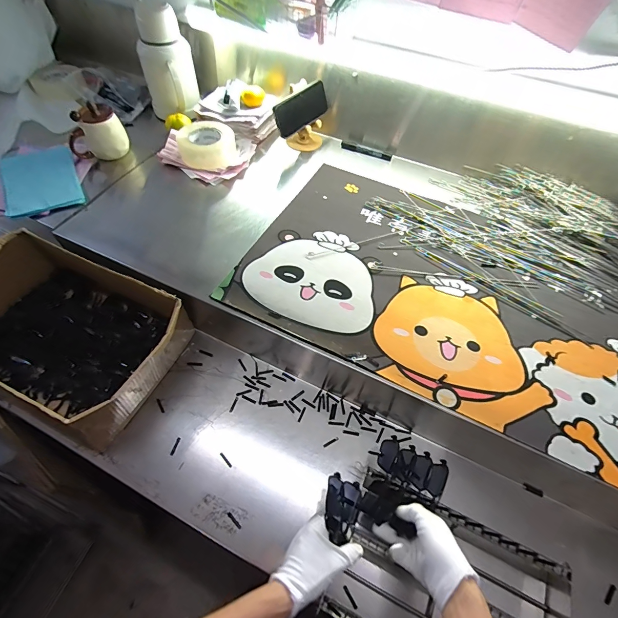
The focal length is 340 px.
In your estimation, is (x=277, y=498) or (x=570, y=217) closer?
(x=277, y=498)

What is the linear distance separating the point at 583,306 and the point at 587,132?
0.366m

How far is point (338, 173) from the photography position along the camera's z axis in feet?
2.722

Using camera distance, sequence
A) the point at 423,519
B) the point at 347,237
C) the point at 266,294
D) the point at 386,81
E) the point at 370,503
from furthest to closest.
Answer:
the point at 386,81, the point at 347,237, the point at 266,294, the point at 370,503, the point at 423,519

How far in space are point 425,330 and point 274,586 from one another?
1.398ft

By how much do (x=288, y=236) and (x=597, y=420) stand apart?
61.0 centimetres

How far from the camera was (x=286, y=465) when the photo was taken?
59.1 centimetres

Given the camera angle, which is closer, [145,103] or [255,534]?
[255,534]

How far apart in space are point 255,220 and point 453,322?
17.62 inches

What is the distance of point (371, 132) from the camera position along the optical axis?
3.008ft

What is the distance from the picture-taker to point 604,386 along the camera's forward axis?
0.555m

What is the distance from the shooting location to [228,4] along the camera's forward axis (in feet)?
2.510

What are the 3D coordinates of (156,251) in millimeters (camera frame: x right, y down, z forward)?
(-495, -187, 1104)

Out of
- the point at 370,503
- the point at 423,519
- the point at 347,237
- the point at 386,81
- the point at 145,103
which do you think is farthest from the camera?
the point at 145,103

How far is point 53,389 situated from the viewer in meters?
0.647

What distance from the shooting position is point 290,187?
38.02 inches

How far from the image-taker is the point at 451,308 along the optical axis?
0.624m

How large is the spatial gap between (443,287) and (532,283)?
0.592 feet

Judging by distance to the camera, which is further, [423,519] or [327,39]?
[327,39]

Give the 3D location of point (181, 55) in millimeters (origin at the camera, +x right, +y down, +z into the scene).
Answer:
(-324, -644, 864)

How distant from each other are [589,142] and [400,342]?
0.607m

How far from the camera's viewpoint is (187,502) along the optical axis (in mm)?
556

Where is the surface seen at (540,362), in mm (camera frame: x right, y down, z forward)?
(390, 90, 573)
